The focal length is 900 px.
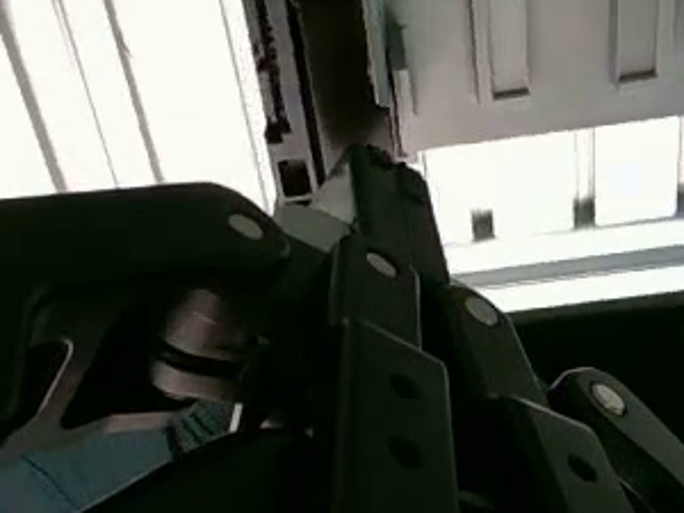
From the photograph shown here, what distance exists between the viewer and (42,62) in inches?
12.71

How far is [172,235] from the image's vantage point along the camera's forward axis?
0.105m

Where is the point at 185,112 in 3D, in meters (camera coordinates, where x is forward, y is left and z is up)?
(0.334, 0.058, 0.053)

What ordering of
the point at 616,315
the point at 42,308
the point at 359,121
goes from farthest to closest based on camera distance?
1. the point at 616,315
2. the point at 359,121
3. the point at 42,308

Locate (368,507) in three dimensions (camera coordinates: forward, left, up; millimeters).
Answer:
(75, -2, -21)

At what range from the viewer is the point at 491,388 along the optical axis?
0.357ft

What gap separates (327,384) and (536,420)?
0.94 inches

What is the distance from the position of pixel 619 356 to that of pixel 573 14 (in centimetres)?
103.7

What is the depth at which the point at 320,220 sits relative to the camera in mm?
139

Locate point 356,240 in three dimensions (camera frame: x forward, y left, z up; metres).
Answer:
(0.123, -0.002, 0.002)

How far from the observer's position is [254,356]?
0.365 feet

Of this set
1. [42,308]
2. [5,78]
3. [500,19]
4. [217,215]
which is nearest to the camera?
[42,308]

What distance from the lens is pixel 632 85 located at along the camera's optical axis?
1.017 feet

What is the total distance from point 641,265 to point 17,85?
0.832ft

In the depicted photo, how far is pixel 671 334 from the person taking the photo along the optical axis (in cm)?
129.4

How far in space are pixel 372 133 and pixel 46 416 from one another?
0.093 m

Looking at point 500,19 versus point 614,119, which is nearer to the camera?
point 500,19

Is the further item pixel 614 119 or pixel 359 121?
pixel 614 119

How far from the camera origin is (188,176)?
13.74 inches

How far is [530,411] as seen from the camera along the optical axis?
0.329 feet

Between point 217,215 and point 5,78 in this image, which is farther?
point 5,78

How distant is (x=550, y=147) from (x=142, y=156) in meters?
0.154
